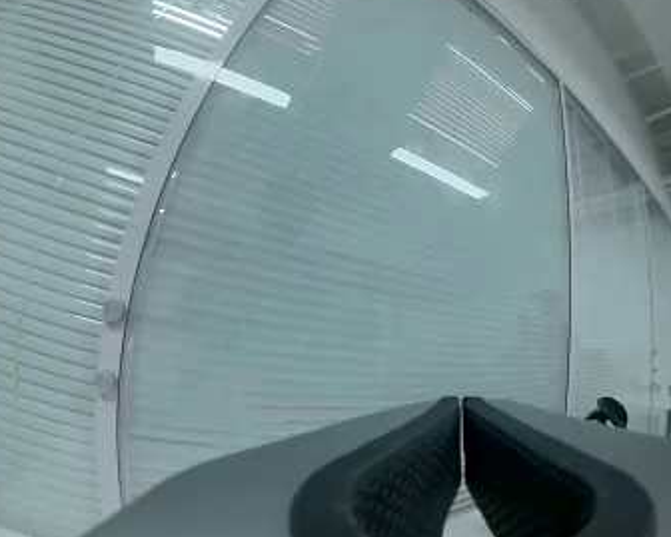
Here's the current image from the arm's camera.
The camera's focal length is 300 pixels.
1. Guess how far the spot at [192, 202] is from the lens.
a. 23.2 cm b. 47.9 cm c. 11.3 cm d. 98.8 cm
b. 47.9 cm
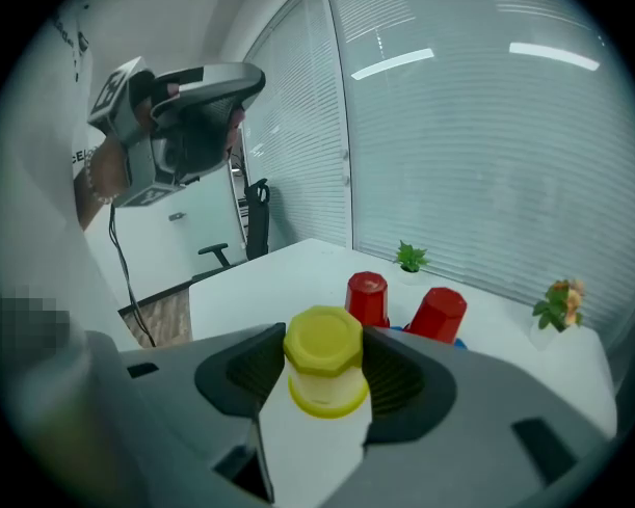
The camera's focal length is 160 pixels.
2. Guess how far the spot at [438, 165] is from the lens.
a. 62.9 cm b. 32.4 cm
b. 32.4 cm
